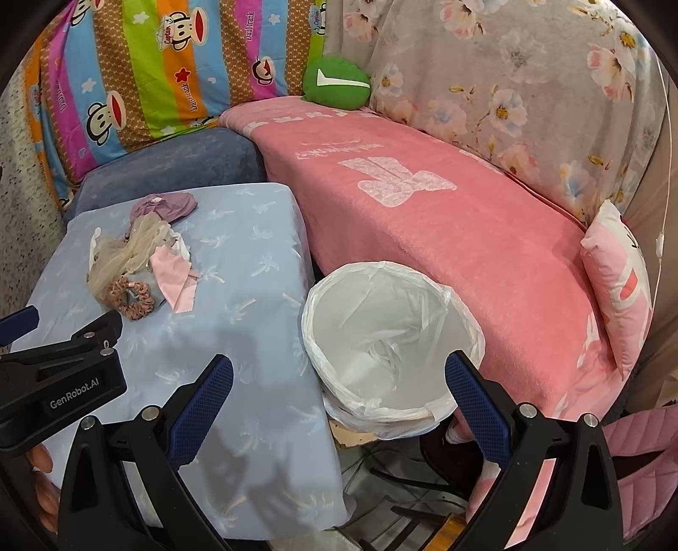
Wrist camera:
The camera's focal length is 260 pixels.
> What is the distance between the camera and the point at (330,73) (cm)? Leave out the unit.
99.3
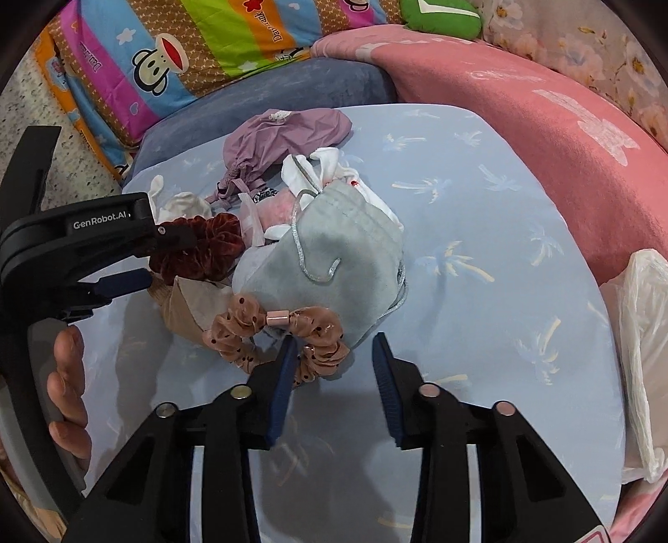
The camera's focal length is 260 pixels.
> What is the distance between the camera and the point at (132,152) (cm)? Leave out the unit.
63.5
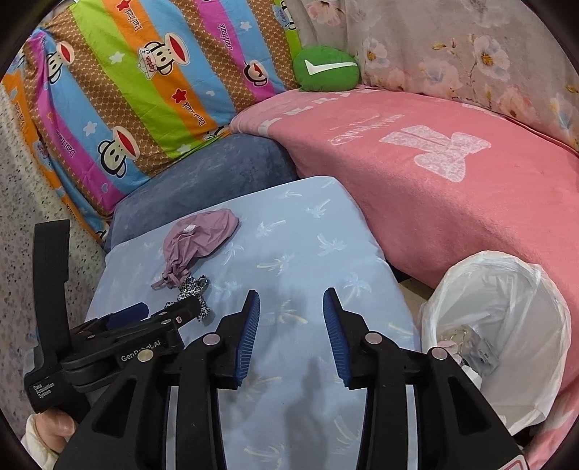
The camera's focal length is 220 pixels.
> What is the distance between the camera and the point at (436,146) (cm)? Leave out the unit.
37.8
